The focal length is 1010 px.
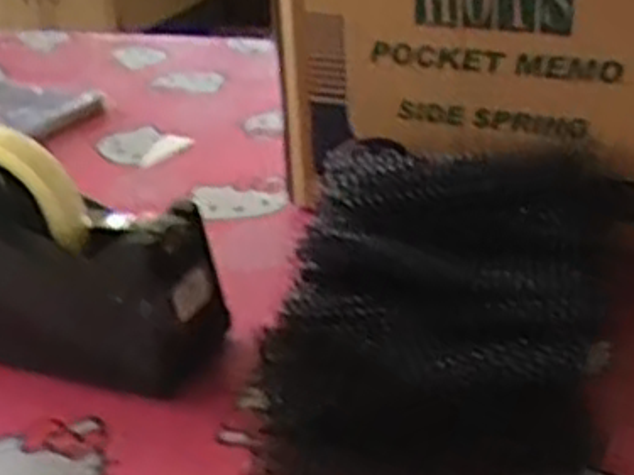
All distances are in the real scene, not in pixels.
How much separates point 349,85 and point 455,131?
80mm

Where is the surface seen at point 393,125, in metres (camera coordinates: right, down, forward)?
(0.052, -0.077, 0.692)

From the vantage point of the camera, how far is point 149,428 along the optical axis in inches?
21.08

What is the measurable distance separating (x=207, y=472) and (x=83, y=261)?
0.129 meters

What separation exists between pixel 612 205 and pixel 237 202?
11.11 inches

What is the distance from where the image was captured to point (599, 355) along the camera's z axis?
561mm

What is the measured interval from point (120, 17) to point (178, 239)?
5.467 ft

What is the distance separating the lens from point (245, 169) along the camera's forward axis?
0.837m

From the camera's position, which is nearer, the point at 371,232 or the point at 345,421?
the point at 345,421

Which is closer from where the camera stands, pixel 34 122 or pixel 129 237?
pixel 129 237

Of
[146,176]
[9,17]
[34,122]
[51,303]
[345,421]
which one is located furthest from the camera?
[9,17]

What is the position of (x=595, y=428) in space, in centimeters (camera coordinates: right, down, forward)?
(13.5, 9.3, 48.4)

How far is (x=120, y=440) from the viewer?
53.0 centimetres

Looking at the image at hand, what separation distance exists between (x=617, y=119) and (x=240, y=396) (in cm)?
28.9

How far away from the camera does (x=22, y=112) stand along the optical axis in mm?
950

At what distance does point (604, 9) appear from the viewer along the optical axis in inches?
23.08

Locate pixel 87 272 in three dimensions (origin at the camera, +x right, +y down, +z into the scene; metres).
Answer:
(-0.120, 0.018, 0.539)

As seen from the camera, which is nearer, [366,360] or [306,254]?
[366,360]

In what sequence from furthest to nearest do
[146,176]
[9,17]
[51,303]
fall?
[9,17] → [146,176] → [51,303]

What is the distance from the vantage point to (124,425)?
539 millimetres

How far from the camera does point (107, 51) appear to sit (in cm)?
116.2

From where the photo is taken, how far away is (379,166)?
0.633 meters

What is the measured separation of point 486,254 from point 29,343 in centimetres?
25.7
